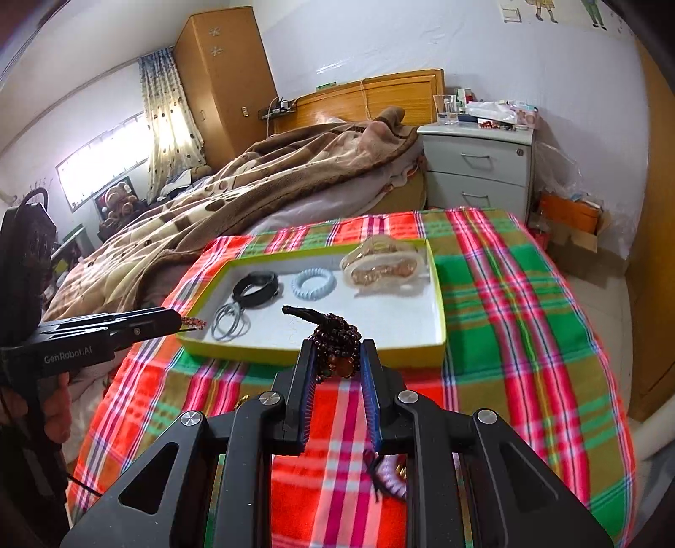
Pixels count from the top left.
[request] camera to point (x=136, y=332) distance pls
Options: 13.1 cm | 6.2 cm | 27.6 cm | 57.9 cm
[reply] 13.1 cm
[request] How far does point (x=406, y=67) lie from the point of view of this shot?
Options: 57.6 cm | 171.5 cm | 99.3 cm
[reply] 99.3 cm
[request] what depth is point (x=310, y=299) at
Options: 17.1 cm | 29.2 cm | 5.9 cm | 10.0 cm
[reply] 29.2 cm
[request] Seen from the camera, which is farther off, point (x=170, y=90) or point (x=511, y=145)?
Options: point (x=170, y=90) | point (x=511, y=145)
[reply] point (x=170, y=90)
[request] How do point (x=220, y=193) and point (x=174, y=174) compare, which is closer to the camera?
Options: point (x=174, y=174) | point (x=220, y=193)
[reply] point (x=220, y=193)
